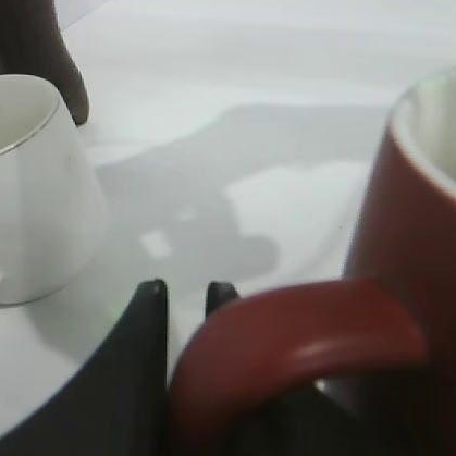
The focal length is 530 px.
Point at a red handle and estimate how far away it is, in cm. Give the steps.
Location: (293, 342)
Edges: (171, 400), (398, 301)
Span in the image = sqrt((398 - 171)^2 + (400 - 301)^2) = 248 px
Actual span ≈ 3.4 cm
Distance from the camera = focal length * actual span / span in the image = 530 * 3.4 / 248 = 7.3 cm
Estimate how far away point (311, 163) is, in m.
0.32
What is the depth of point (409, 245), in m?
0.07
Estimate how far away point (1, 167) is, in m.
0.23
